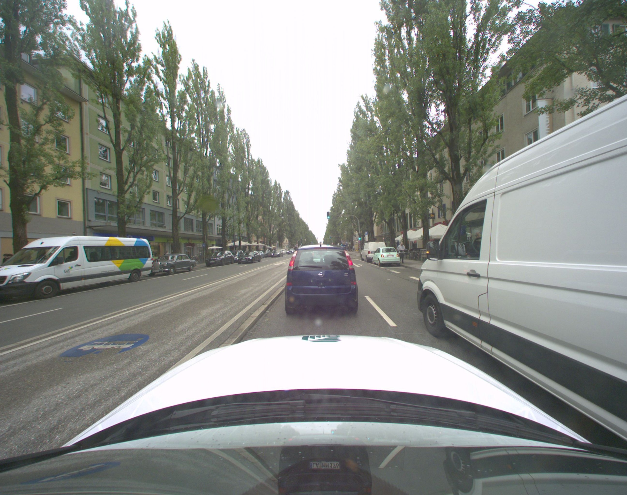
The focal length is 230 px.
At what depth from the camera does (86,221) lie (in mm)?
22343

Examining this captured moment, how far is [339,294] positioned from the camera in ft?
16.4

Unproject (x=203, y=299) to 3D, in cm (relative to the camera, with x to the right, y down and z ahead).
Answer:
(-334, 154, 686)

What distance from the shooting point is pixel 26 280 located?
870 centimetres

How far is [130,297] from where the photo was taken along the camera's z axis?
27.8ft

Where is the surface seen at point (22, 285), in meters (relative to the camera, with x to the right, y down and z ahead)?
(-10.69, 1.42, 8.49)

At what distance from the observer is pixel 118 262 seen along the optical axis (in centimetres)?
1255

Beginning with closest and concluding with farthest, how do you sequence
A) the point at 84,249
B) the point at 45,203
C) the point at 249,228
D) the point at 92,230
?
the point at 84,249 → the point at 45,203 → the point at 92,230 → the point at 249,228

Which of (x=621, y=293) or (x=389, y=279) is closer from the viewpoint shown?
(x=621, y=293)

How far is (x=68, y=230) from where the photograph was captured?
2067cm

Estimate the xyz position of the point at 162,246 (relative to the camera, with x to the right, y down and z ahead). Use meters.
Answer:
(-21.97, 0.11, 33.12)

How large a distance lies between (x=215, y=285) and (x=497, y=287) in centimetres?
925

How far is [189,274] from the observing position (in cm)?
1686

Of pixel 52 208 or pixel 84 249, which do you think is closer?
pixel 84 249

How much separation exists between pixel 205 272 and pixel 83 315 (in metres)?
12.6

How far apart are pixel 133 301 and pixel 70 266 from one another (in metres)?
5.50

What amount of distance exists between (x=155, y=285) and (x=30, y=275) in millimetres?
3986

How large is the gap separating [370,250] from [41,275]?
67.0 feet

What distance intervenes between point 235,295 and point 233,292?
618 millimetres

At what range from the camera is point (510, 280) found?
229cm

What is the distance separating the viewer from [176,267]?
17.8 metres

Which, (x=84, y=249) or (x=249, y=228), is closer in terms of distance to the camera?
(x=84, y=249)

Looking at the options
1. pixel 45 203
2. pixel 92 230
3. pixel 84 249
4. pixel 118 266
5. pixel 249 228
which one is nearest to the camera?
pixel 84 249
